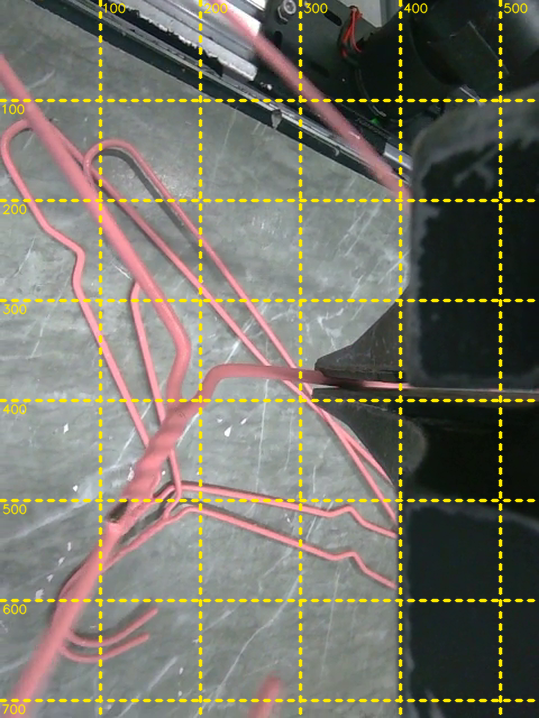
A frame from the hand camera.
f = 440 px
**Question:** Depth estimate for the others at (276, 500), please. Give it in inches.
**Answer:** 12.4

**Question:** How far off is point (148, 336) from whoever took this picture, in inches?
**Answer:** 10.7

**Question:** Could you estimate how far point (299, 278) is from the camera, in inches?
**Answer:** 12.5

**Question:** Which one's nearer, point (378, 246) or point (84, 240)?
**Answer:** point (84, 240)

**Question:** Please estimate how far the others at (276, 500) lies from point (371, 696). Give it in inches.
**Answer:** 8.0

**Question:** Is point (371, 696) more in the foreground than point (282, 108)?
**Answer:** Nope

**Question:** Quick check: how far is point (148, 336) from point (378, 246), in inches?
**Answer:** 7.6

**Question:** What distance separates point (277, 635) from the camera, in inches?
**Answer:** 12.7

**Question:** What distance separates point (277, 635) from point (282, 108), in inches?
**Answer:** 15.1

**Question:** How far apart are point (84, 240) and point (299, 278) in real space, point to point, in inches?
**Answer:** 5.6

